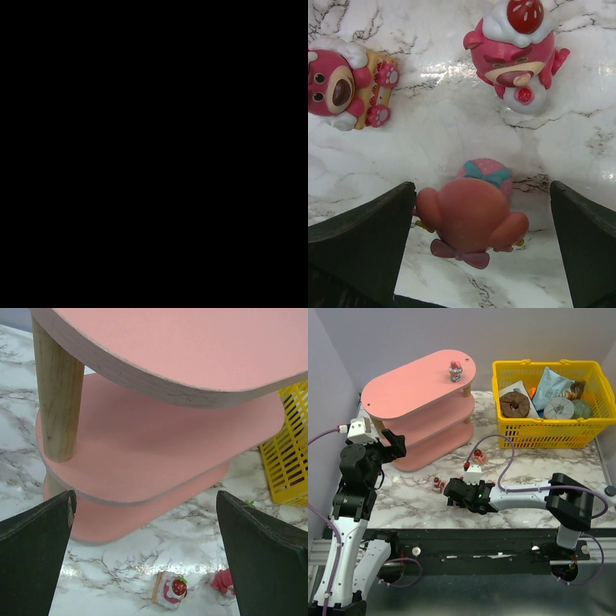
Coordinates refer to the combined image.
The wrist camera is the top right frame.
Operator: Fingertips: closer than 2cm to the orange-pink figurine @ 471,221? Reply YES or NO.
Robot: NO.
